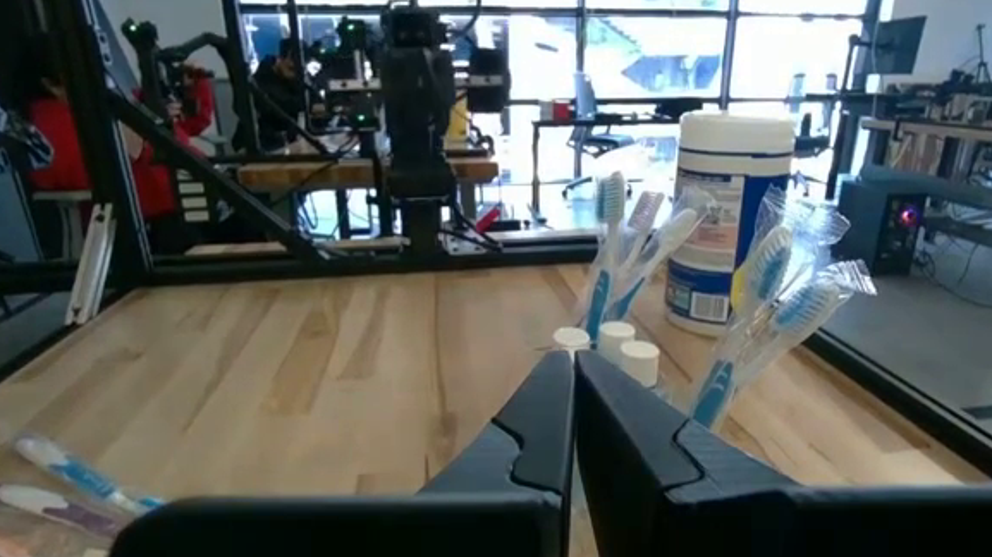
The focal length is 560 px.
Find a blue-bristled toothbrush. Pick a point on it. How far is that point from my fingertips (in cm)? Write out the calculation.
Where the fingertips would meet: at (583, 378), depth ≈ 10.9 cm
Blue-bristled toothbrush: at (674, 234), depth ≈ 36.0 cm
Forward = object depth - fingertip depth = 36.0 - 10.9 = 25.1 cm
Right of the fingertips ≈ 8.3 cm
Down from the fingertips ≈ -4.9 cm
Distance = √(forward² + right² + down²) = √(25.1² + 8.3² + (-4.9)²) = 26.9 cm
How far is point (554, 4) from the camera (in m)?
4.445
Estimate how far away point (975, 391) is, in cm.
207.9
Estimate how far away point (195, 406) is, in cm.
45.0
